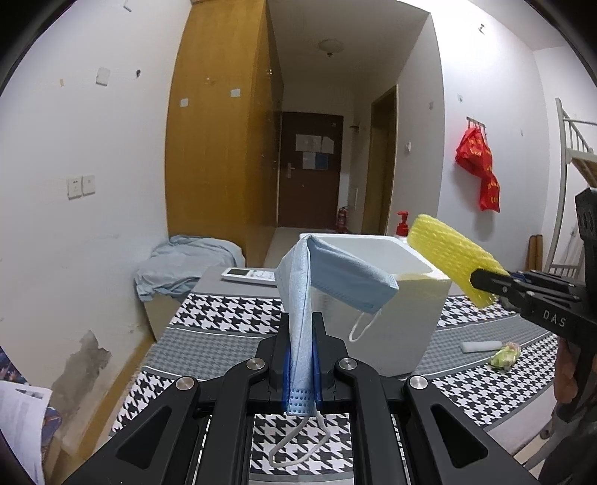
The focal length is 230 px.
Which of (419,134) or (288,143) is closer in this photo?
(419,134)

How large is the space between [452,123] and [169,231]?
213.6cm

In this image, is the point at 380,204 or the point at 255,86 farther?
the point at 380,204

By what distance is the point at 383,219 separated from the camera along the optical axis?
2.468 metres

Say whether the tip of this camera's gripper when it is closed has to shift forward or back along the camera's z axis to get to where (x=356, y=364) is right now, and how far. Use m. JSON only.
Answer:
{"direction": "back", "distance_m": 0.053}

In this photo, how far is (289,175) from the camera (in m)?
3.746

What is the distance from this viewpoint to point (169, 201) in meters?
1.380

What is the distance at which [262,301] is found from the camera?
1.556 feet

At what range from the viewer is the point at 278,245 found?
3.150 meters

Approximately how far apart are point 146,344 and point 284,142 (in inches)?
139.45

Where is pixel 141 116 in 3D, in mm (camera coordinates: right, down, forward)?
(-905, -817, 885)

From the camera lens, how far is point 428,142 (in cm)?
133.9

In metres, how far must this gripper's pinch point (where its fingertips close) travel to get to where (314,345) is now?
0.039

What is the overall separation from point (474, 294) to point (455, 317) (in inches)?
12.87

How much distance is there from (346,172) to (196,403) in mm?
4075

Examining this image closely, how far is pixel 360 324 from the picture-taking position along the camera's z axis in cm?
23.2

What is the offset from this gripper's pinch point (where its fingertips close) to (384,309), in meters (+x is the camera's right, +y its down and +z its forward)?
(0.091, 0.020, 0.103)

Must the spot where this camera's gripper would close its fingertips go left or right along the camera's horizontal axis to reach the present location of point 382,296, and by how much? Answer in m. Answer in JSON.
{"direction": "right", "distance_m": 0.058}

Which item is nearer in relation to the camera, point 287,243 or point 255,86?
point 255,86

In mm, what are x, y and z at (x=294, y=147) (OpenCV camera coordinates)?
(-90, -1898, 3571)

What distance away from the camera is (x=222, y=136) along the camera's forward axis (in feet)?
4.050

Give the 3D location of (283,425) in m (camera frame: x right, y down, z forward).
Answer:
(-0.019, 0.194, 0.217)

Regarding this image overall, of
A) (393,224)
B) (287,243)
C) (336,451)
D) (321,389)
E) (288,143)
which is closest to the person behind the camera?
(321,389)

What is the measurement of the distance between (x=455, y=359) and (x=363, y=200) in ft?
9.297

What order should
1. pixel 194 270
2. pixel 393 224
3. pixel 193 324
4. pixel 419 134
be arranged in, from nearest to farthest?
pixel 193 324 → pixel 194 270 → pixel 419 134 → pixel 393 224

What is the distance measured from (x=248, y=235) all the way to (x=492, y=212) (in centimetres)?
191.5

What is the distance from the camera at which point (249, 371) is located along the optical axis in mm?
75
